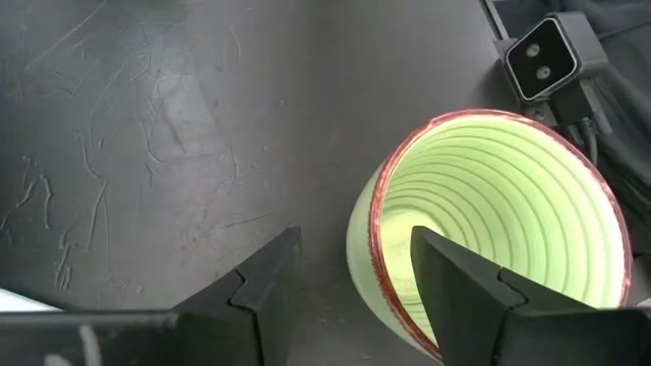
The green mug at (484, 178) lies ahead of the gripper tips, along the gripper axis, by 0.048 metres.
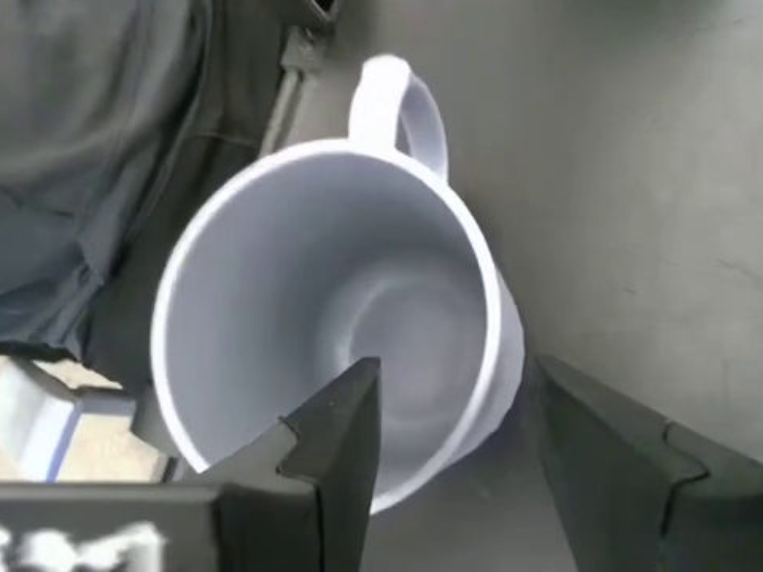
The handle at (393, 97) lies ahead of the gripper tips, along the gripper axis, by 0.050 metres.
